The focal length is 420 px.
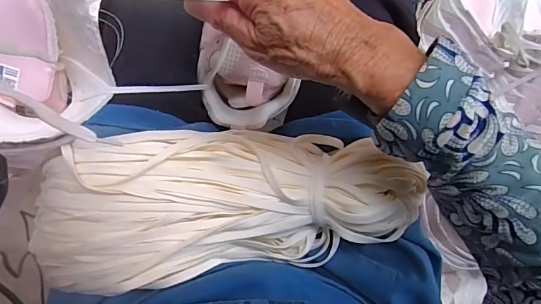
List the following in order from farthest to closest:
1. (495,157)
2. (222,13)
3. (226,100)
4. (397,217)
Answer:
(226,100) > (397,217) > (222,13) > (495,157)

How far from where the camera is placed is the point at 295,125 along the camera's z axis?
0.411 metres

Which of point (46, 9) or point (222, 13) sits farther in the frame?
point (46, 9)

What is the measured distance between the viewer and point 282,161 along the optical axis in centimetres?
37.4

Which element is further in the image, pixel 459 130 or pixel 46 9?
pixel 46 9

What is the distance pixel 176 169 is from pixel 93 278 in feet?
0.392

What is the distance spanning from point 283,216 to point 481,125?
182mm

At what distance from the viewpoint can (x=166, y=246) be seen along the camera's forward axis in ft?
1.186

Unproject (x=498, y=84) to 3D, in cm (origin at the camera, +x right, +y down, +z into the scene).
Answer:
(39.0, -11.6, 70.2)

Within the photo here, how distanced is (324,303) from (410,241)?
125mm

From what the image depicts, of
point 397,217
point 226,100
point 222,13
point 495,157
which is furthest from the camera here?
point 226,100

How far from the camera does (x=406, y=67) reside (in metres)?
0.239

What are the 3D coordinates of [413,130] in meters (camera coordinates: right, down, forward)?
(0.083, -0.012, 0.239)

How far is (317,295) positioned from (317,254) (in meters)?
0.060

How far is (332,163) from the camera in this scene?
36.1cm

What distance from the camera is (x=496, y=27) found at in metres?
0.678

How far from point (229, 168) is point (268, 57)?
14.1cm

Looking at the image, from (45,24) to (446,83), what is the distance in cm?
32.9

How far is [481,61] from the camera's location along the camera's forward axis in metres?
0.632

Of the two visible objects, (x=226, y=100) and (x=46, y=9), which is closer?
(x=46, y=9)

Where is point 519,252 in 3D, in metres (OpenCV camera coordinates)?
(0.148, 0.060, 0.246)

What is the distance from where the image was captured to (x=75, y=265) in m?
0.376

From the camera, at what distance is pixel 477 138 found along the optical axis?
0.234 meters
